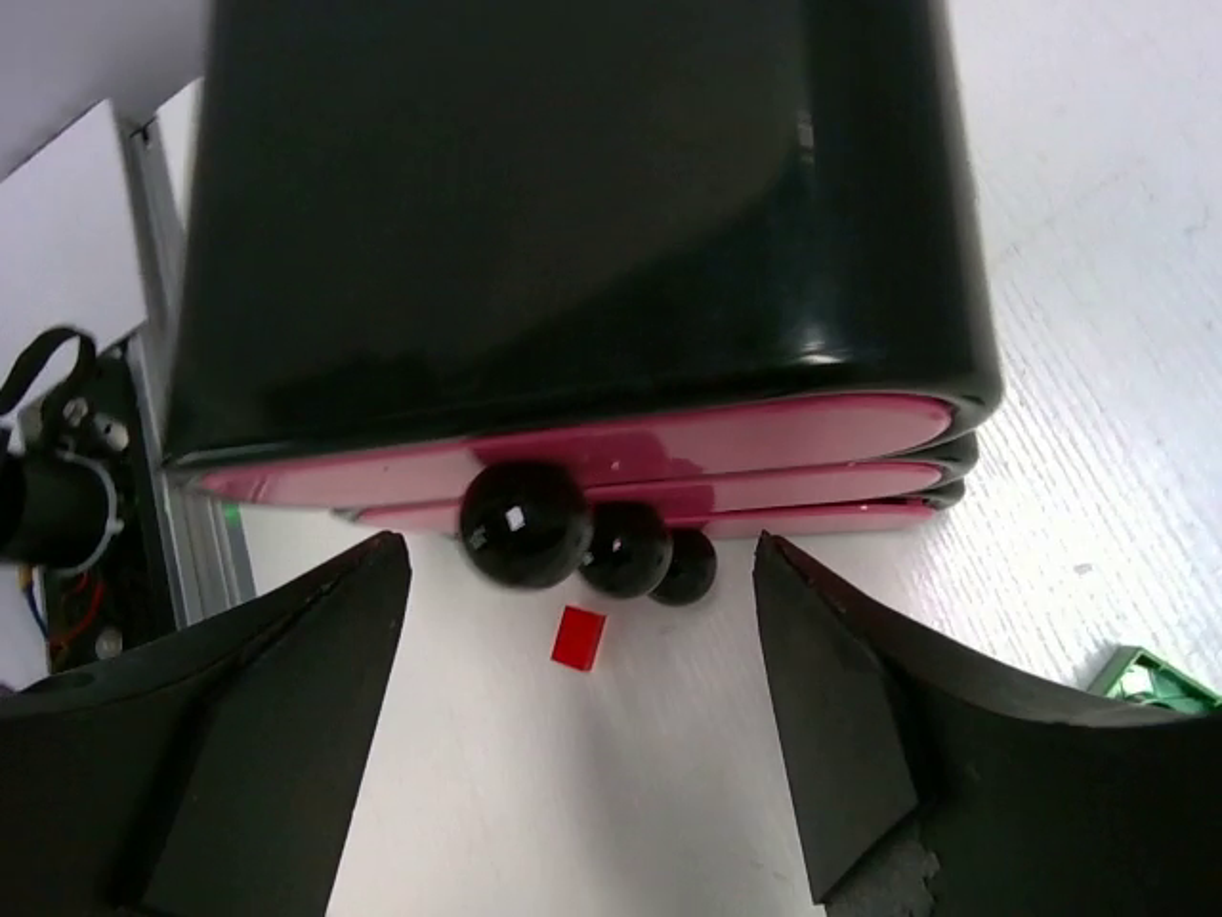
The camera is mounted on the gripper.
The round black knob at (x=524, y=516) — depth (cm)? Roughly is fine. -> 16 centimetres.
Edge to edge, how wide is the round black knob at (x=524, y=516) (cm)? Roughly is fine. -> 3 centimetres.
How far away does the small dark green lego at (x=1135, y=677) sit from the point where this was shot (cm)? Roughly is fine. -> 23 centimetres.
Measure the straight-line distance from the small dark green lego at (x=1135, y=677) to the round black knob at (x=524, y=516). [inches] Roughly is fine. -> 8 inches.
